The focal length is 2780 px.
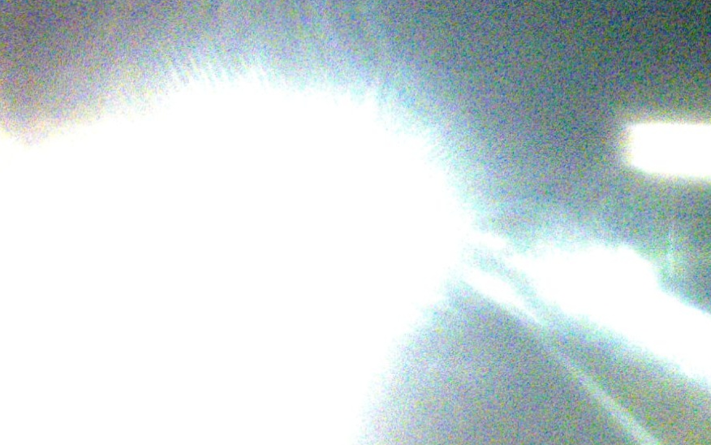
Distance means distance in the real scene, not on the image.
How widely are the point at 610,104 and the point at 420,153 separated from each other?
92.3 inches

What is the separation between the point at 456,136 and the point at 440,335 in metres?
2.39

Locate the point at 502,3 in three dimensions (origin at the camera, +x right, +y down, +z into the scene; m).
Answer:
(1.78, -2.61, 33.43)

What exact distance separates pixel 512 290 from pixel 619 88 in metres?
2.72

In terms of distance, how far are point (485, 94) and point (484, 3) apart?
1.09m

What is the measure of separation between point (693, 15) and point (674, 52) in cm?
49

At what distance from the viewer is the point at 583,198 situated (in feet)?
110

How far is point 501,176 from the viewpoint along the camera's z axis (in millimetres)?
33476

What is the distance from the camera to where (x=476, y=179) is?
33.5 m

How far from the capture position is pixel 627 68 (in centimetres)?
3331

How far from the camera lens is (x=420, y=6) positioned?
109ft

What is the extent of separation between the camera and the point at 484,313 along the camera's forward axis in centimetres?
3347

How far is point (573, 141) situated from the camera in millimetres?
33433

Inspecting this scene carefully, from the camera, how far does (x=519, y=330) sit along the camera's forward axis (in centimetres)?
3341

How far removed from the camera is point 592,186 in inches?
1316

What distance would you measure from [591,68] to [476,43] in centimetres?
142

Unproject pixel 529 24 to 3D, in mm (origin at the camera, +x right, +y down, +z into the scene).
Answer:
(2093, -2362, 33406)

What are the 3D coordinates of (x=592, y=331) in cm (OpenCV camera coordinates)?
(285, 131, 3342)
